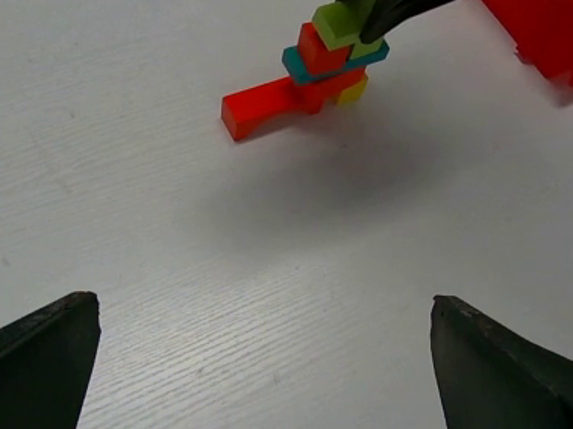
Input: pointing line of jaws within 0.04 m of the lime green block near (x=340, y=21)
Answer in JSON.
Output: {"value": false}
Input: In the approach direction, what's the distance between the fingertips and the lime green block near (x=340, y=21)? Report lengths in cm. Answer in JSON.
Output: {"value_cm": 26.3}
